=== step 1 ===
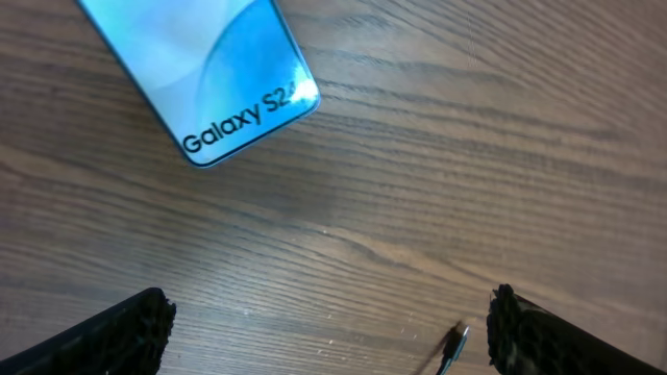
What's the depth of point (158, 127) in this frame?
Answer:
About 170 mm from the camera.
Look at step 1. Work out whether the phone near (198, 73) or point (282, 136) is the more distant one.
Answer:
Point (282, 136) is more distant.
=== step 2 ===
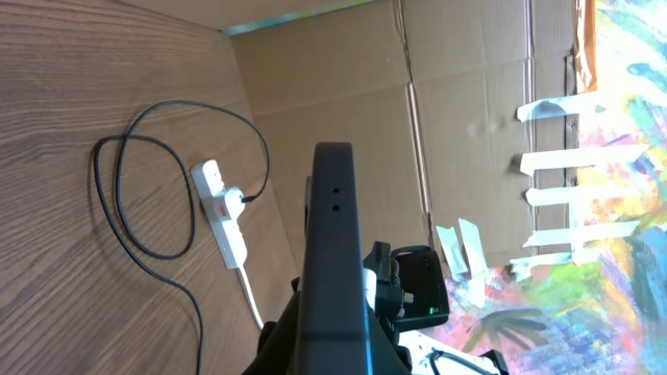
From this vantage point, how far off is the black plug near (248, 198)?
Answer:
It's about 618 mm away.
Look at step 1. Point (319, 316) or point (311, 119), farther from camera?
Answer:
Point (319, 316) lies farther out.
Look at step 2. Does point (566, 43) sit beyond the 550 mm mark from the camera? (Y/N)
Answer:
Y
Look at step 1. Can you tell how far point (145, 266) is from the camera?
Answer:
193 mm or so.
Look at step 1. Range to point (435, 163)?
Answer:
Looks like 208 mm.
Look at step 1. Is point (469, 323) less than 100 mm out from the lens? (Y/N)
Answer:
N
